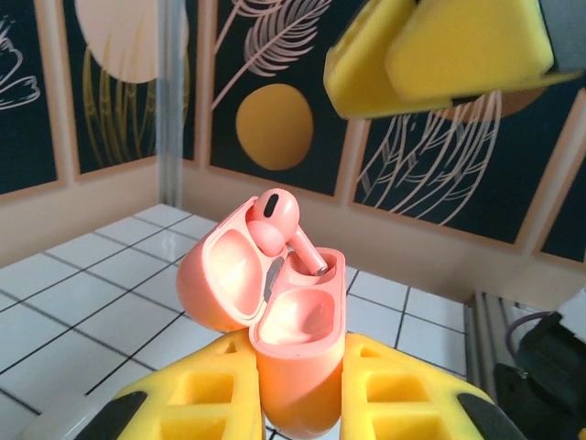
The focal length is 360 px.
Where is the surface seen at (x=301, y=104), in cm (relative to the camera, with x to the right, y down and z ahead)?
(2.1, -23.5, 72.8)

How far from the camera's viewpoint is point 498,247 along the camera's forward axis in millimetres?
672

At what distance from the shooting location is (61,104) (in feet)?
1.978

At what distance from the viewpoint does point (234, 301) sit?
0.086 meters

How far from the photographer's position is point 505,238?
0.662m

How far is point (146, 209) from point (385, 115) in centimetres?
78.7

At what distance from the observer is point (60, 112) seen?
1.983ft

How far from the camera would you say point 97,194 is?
721mm

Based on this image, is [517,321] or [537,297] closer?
[517,321]

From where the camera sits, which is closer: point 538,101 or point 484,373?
point 484,373

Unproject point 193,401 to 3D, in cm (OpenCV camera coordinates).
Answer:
(-2.0, 3.7, 7.5)

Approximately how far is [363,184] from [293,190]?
0.504 ft

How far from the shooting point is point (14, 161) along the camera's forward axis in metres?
0.557

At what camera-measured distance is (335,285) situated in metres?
0.100

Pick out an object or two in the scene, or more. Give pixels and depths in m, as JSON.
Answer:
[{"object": "salmon-pink charging case", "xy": [298, 348], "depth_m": 0.077}]

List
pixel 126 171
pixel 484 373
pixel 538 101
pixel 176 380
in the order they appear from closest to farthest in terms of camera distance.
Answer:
1. pixel 176 380
2. pixel 484 373
3. pixel 538 101
4. pixel 126 171

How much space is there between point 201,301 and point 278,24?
0.727 metres

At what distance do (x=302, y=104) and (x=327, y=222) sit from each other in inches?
9.90
